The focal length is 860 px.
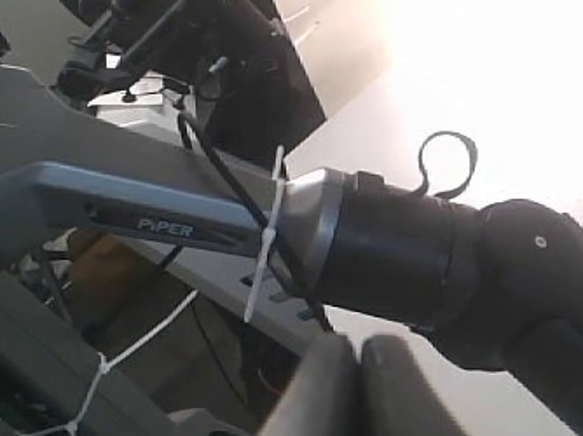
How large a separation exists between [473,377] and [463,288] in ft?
0.873

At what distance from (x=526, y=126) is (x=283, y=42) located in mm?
733

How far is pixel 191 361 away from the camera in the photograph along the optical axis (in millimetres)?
2330

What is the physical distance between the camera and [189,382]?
2268 millimetres

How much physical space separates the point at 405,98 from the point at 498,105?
159 mm

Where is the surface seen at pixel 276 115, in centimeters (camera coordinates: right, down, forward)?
(-2.6, -17.8, 149.6)

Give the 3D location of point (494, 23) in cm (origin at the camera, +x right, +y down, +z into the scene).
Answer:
(22.7, -21.7, 94.2)

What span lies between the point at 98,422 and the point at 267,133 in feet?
3.504

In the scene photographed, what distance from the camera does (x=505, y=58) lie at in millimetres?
881

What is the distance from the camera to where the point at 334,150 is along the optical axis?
1.009 meters

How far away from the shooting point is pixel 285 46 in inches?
56.65

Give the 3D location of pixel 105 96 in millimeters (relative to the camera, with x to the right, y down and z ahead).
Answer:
(-338, -222, 1580)

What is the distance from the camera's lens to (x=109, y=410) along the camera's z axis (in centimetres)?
51.3

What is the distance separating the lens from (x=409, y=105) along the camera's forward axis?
3.129ft

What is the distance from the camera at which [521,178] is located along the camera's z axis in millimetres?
737

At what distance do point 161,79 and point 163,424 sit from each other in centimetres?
117.3

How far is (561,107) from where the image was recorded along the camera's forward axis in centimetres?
76.3
